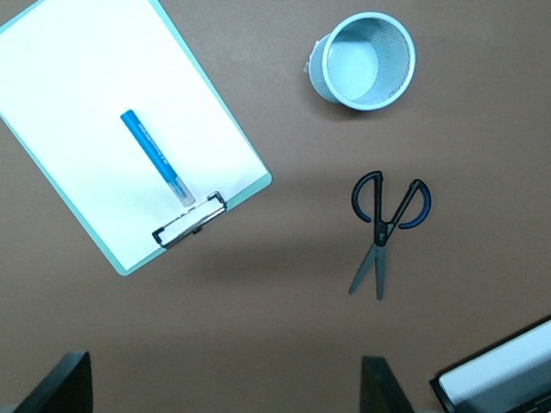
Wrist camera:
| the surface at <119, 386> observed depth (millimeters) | 593 |
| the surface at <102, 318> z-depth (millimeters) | 571 |
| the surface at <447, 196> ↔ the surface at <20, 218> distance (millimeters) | 517 |
